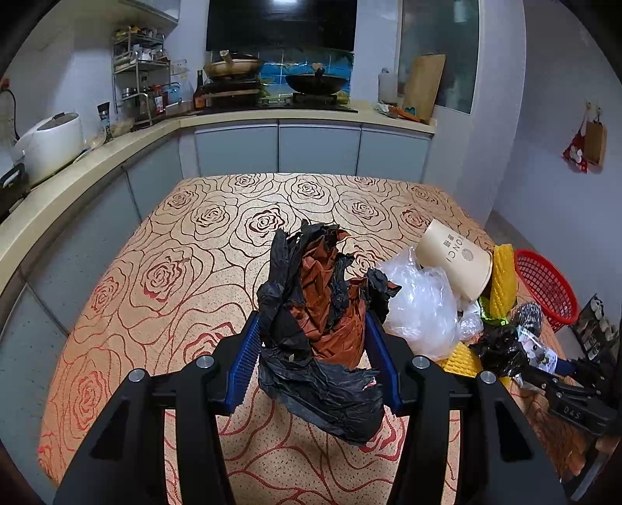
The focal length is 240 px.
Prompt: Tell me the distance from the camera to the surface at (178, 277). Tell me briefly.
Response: Looks like 263 mm.

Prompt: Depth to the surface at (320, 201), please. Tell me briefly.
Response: 423 mm.

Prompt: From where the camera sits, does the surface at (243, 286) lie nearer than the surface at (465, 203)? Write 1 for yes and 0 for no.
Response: 1

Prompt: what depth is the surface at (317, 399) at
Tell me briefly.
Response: Maybe 86 mm.

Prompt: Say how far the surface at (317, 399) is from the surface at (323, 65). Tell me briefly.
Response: 1624 mm

